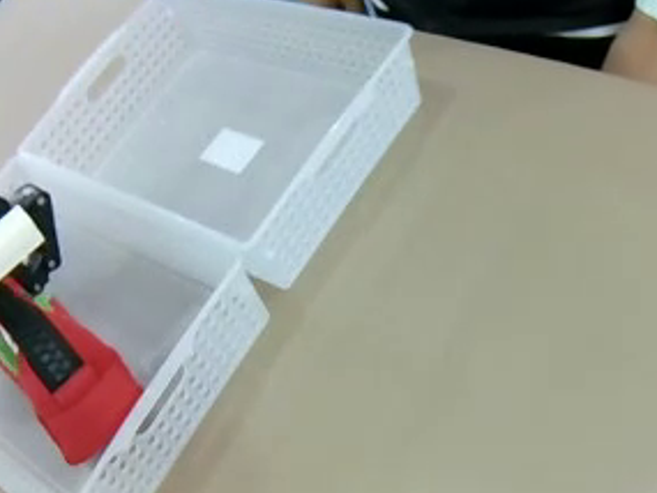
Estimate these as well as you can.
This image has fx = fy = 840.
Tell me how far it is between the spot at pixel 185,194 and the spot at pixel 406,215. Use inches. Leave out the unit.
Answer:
7.9
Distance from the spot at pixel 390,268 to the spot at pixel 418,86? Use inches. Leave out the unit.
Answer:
6.8
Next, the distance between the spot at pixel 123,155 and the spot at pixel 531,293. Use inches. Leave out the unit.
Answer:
16.1
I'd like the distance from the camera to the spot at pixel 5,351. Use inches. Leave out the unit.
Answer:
21.8
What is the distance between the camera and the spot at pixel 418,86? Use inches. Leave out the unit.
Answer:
26.5
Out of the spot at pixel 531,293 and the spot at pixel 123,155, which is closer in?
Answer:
spot at pixel 531,293
